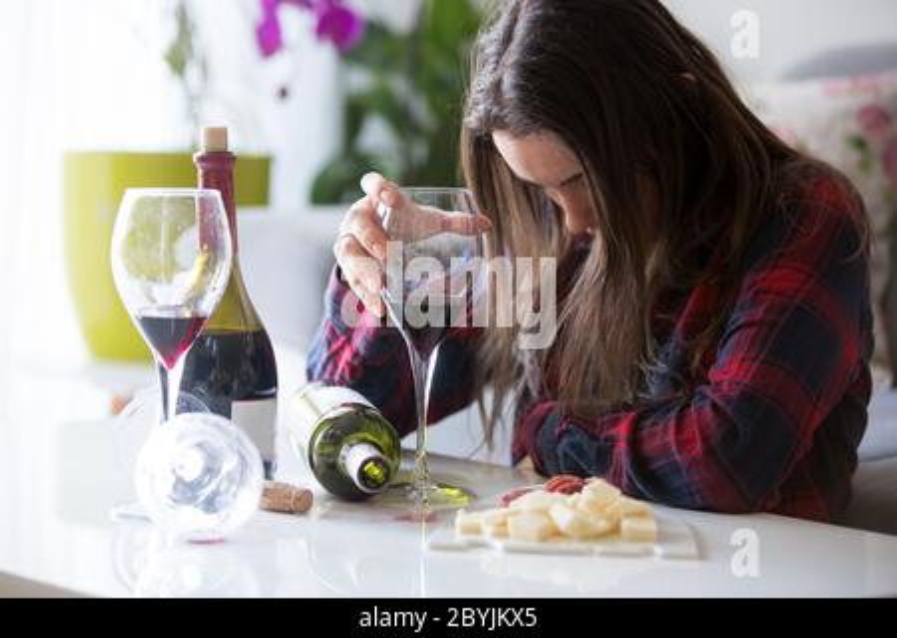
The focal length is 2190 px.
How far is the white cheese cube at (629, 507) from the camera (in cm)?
146.7
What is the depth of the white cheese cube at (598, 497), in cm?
146.5
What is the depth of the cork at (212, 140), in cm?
162.1
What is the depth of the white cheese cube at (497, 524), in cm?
146.4
